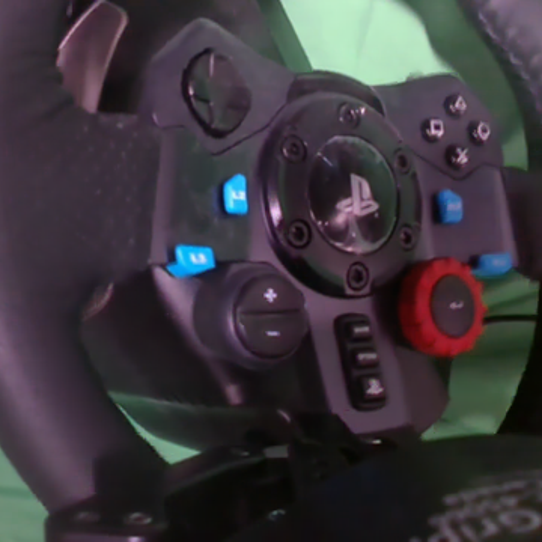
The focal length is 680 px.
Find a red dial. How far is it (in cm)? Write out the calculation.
Location: (441, 303)
Opposite edges: (442, 259), (442, 356)
Apparent size = 356 − 259 = 97 px
True size ≈ 3.4 cm
Distance = focal length × true size ÷ apparent size = 680 × 3.4 ÷ 97 = 23.8 cm
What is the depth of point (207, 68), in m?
0.206
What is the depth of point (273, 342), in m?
0.206
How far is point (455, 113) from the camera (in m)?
0.261
